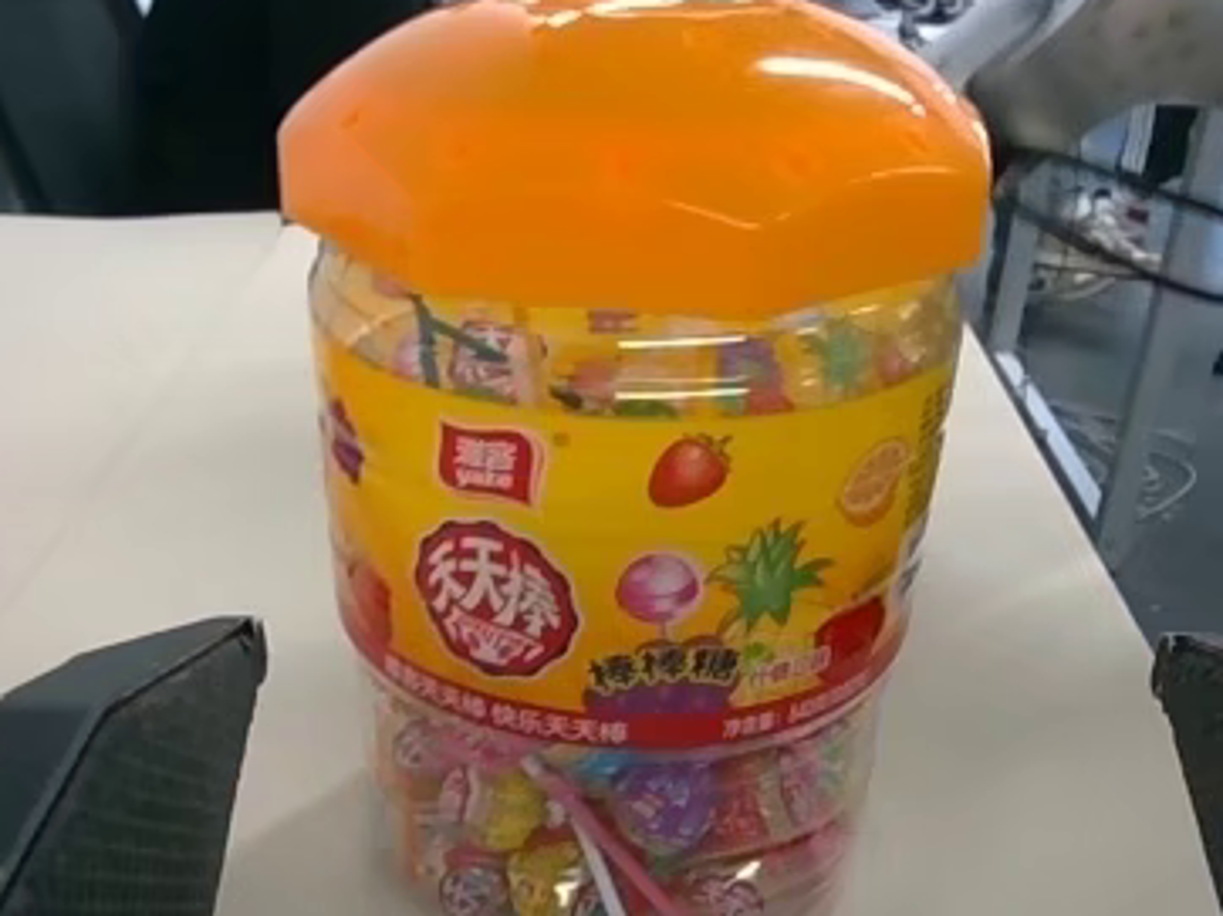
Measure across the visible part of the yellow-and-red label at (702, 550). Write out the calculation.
Physical size ≈ 11.4 cm
Opposite edges: (337, 535), (911, 560)
Size in the image = √((911 − 337)² + (560 − 535)²) = 575 px
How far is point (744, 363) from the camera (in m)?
0.23
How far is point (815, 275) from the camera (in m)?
0.22
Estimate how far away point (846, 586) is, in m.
0.25
